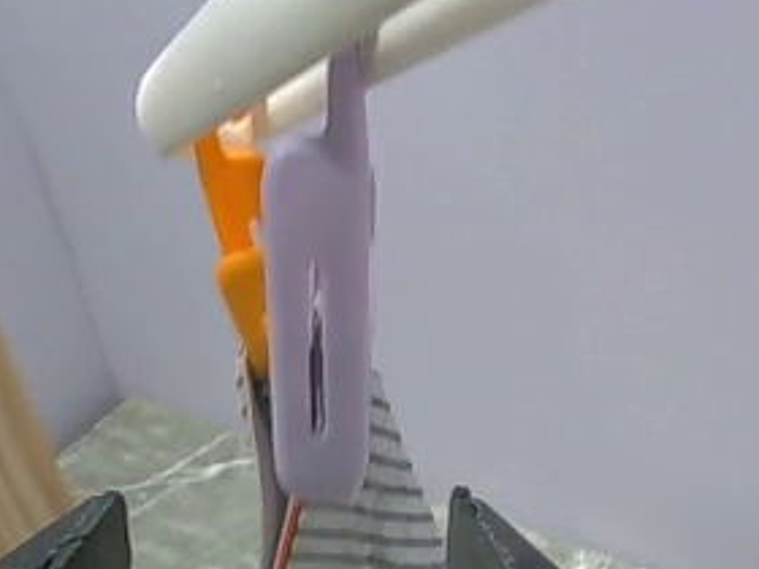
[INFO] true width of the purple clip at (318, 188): 1.5 cm
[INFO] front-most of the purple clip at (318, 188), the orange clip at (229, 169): the purple clip
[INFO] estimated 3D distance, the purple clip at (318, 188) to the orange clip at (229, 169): 5.6 cm
